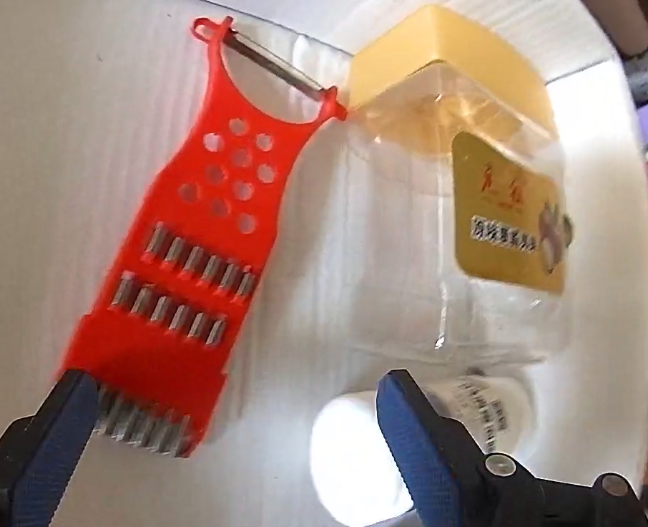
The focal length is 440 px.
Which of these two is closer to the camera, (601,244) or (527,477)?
(527,477)

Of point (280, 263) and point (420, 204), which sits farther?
point (420, 204)

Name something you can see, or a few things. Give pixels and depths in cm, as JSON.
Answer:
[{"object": "yellow-lidded jar", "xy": [461, 170], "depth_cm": 12.3}, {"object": "red grater", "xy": [197, 256], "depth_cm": 12.4}]

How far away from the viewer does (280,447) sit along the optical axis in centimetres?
14.9

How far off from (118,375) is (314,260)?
81 mm

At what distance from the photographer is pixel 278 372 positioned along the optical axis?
0.151 metres

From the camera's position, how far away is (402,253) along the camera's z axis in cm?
19.0

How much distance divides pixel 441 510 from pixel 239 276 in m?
0.087

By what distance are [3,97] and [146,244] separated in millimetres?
68

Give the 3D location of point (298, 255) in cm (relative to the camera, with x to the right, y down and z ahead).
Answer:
(-0.9, -0.3, 15.9)

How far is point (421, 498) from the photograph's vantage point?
0.085 m

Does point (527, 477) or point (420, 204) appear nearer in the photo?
point (527, 477)

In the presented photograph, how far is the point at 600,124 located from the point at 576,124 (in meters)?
0.012

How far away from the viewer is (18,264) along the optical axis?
0.105 metres

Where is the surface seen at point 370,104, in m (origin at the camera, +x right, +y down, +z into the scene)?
(0.019, -0.059, 0.158)

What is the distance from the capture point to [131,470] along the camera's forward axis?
0.118 meters

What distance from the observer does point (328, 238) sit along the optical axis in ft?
0.551

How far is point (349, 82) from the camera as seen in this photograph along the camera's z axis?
0.575ft
